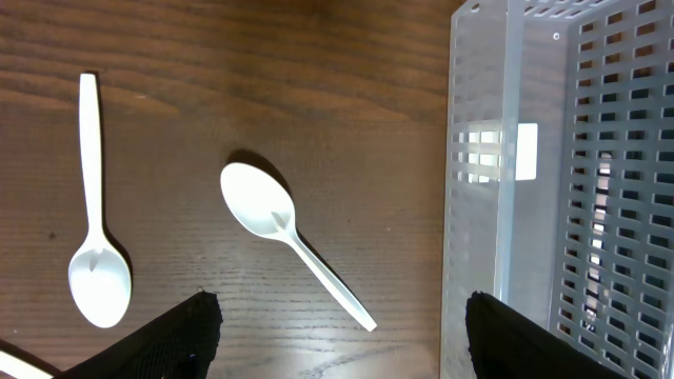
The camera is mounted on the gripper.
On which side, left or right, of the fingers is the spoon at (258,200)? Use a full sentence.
To reach the spoon at (258,200), the hand has to go left.
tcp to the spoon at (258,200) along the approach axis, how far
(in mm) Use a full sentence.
In the gripper's forward direction, the gap from the tips to the spoon at (258,200) measures 139 millimeters.
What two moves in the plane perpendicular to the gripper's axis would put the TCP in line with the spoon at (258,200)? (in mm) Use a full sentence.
Aligning the claw with the spoon at (258,200) in the end effector's frame takes 56 millimeters left and 38 millimeters down.
